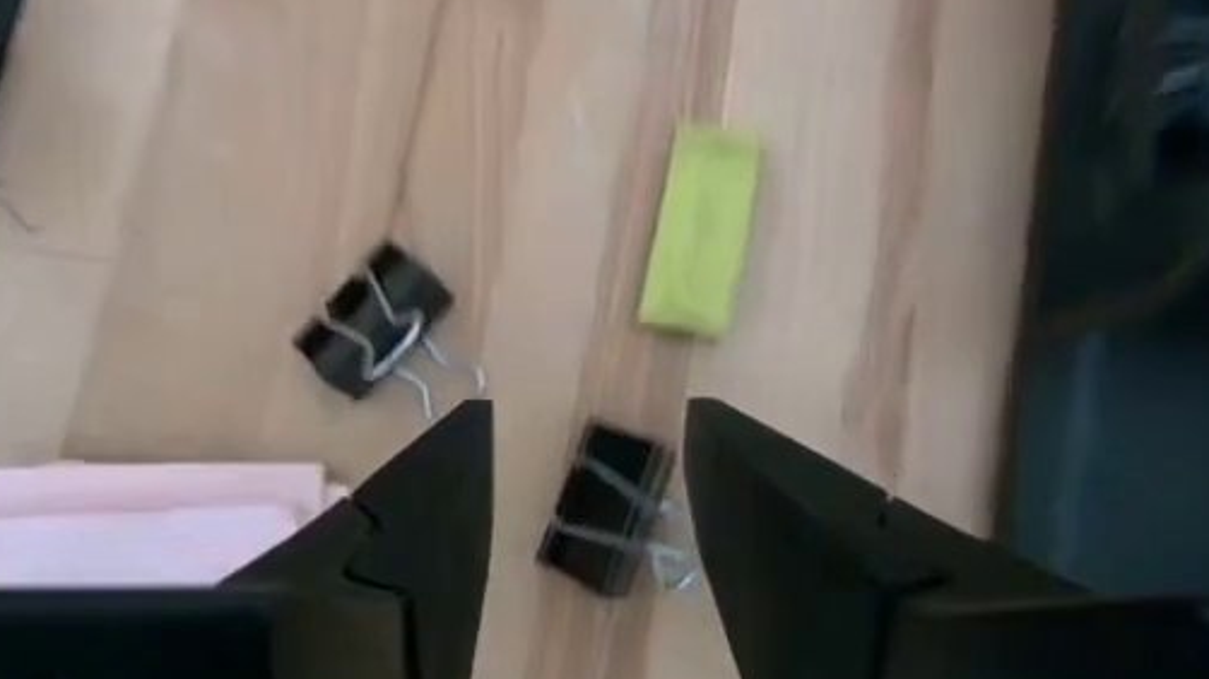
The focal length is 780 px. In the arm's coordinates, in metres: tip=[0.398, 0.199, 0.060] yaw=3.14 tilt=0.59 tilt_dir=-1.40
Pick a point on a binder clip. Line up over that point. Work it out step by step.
Binder clip: at (598, 509)
Going straight down, the gripper lands at: (594, 443)
Offset right in the picture ~ 0.000 m
Offset up in the picture ~ -0.013 m
Picture right, in the arm's axes = (cos(yaw), sin(yaw)) = (cos(3.14), sin(3.14)) = (-1.000, 0.002)
Picture up, in the arm's axes = (-sin(yaw), cos(yaw)) = (-0.002, -1.000)
Move = offset right * picture right + offset up * picture up = 0.000 * (-1.000, 0.002) + (-0.013) * (-0.002, -1.000) = (0.000, 0.013) m
New position = tip + move = (0.398, 0.199) + (0.000, 0.013) = (0.398, 0.212) m
Length of the move = sqrt(0.000**2 + 0.013**2) = 0.013 m
Lined up already (within 0.02 m)? 0.013 < 0.02, so yes
